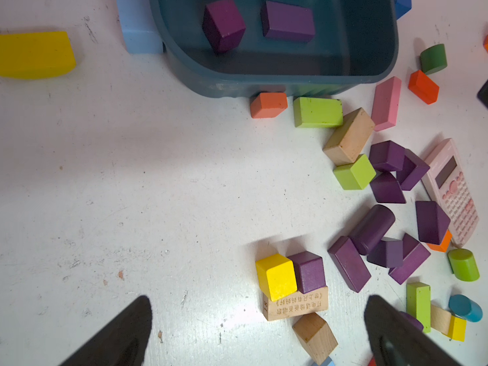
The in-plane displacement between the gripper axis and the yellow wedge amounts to 16.9 centimeters left and 9.4 centimeters up.
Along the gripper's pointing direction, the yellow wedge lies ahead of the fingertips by 12.2 centimeters.
